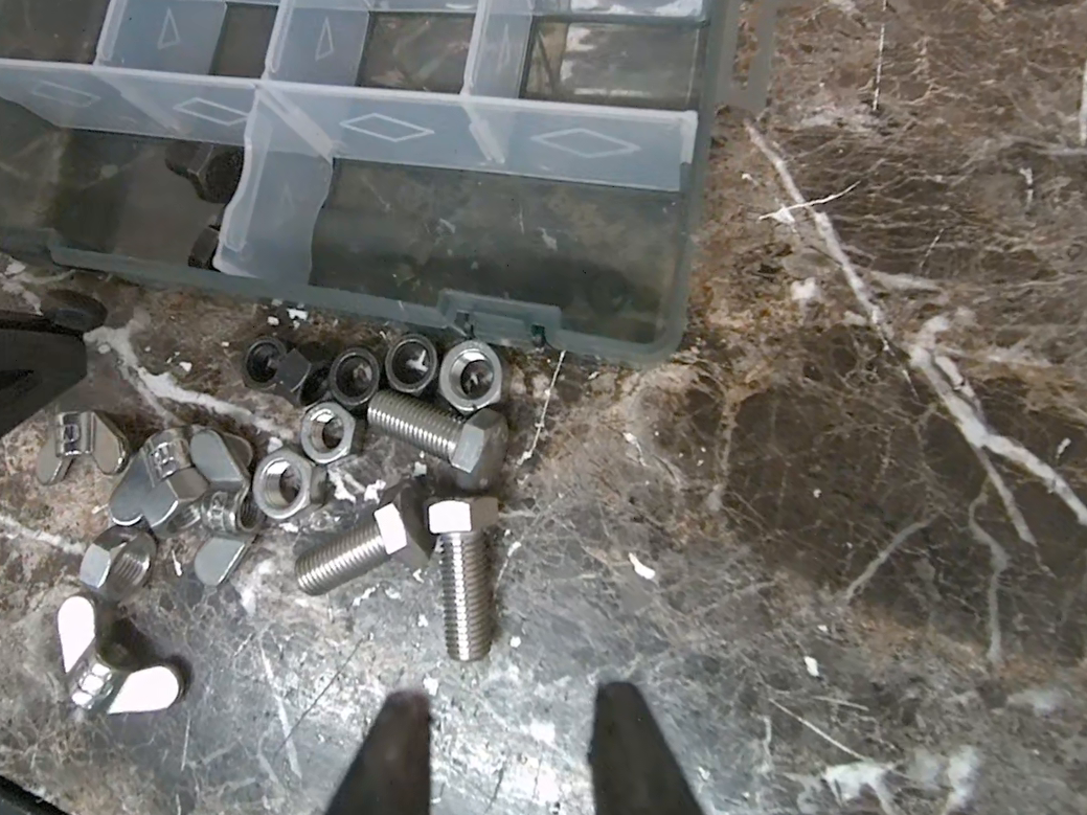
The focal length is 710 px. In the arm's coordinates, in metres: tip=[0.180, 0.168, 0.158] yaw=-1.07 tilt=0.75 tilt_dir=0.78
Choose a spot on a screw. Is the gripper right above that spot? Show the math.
Screw: at (468, 444)
Where the gripper would land: (618, 593)
Error right in the image ~ -0.046 m
Error up in the image ~ 0.046 m
Image right, in the arm's axes = (cos(yaw), sin(yaw)) = (cos(-1.07), sin(-1.07)) = (0.480, -0.877)
Image up, in the arm's axes = (-sin(yaw), cos(yaw)) = (0.877, 0.480)
Move = error right * image right + error up * image up = -0.046 * (0.480, -0.877) + 0.046 * (0.877, 0.480) = (0.018, 0.062) m
Target = tip + move = (0.180, 0.168) + (0.018, 0.062) = (0.198, 0.230) m
Length of the move = sqrt(0.018**2 + 0.062**2) = 0.065 m
Lined up (within 0.02 m)? 0.065 >= 0.02, so no
